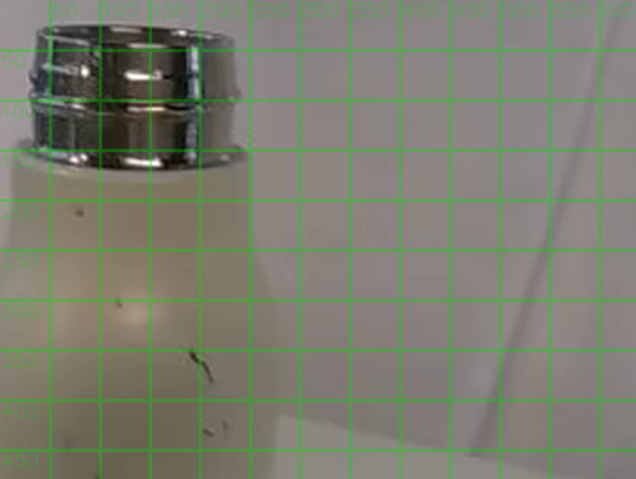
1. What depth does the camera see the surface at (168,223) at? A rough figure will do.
17 cm
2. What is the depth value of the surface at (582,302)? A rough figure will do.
53 cm
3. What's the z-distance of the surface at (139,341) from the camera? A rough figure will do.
17 cm
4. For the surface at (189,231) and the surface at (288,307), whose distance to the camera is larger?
The surface at (288,307)
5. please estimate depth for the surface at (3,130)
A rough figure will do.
61 cm
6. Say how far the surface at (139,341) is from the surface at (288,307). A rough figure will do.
41 cm
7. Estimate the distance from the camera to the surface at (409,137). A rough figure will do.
53 cm
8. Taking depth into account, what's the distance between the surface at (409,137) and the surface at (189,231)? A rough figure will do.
37 cm
